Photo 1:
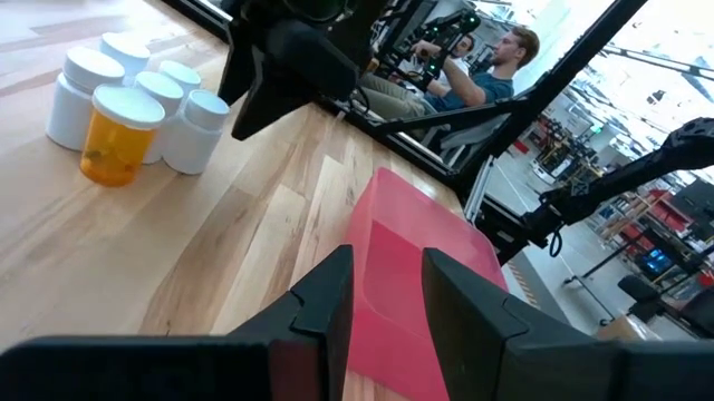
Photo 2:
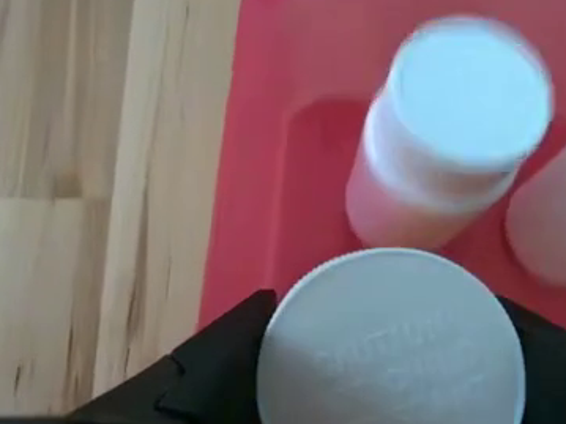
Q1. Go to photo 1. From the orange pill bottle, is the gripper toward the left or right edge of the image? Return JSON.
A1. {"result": "right"}

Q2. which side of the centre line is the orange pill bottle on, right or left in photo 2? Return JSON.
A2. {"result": "right"}

